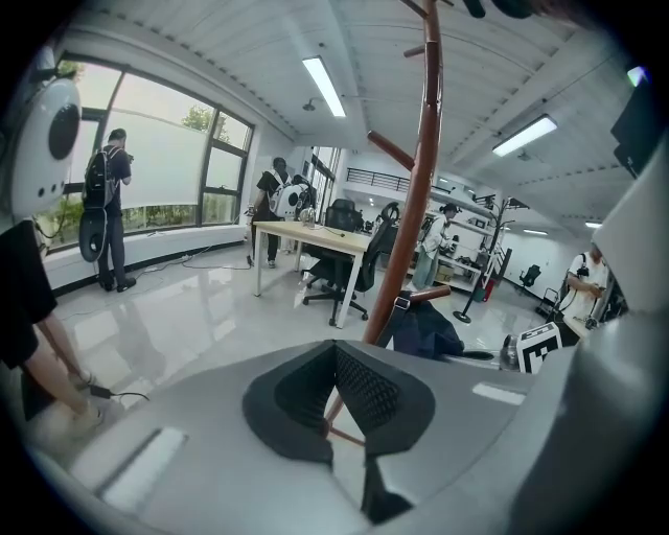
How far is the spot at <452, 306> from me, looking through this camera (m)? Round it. 2.13
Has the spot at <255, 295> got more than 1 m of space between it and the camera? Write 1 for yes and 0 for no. 1
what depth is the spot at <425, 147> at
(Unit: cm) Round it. 17
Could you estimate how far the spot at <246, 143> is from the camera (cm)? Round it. 246
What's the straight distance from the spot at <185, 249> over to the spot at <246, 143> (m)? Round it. 2.31
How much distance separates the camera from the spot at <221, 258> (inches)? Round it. 84
